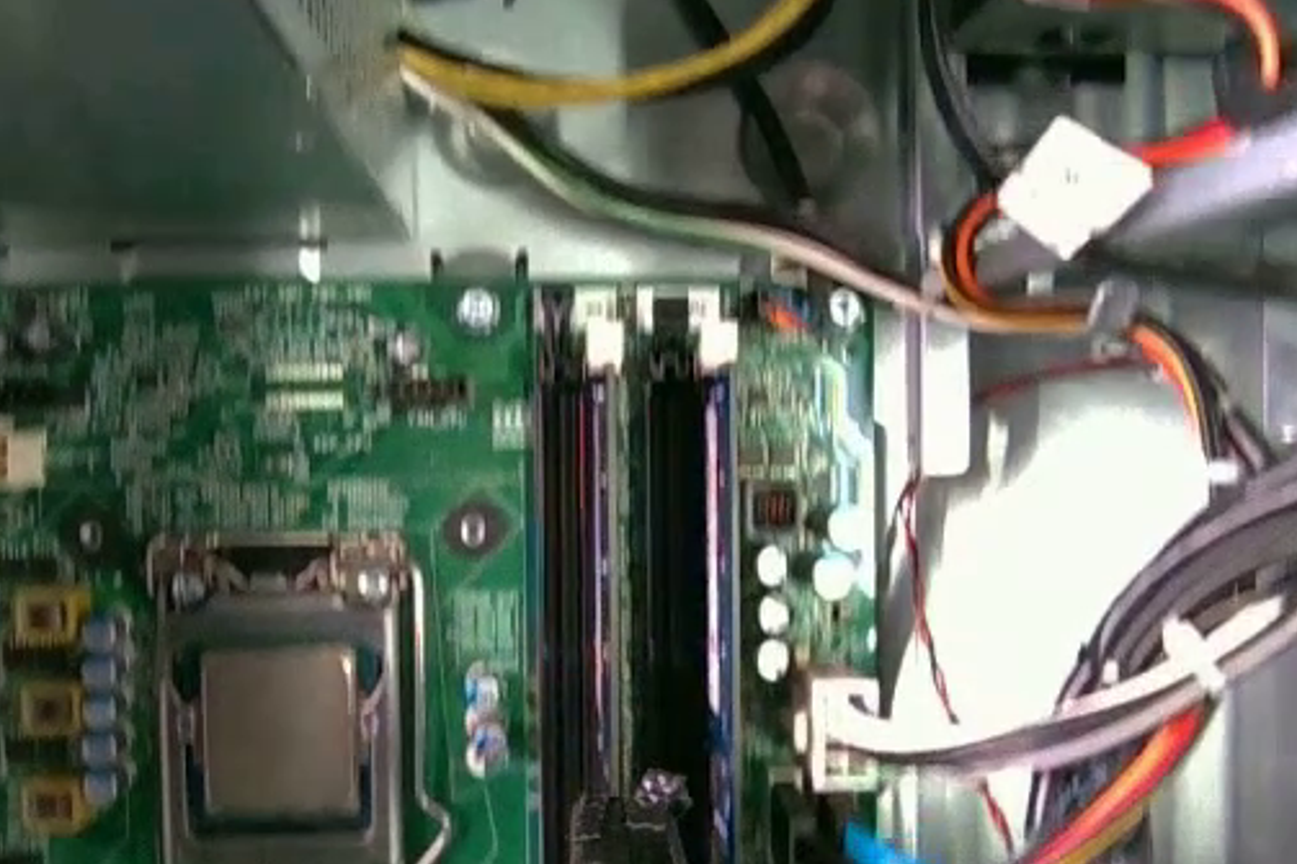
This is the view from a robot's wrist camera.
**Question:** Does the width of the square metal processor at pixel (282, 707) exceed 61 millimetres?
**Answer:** No

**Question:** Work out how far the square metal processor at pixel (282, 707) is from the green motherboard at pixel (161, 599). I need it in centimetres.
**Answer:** Around 3.2 centimetres, point to point.

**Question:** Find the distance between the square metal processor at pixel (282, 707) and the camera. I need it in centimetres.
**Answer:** Somewhere near 19.6 centimetres.

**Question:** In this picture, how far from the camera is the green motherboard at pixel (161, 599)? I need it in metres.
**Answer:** Maybe 0.198 metres.

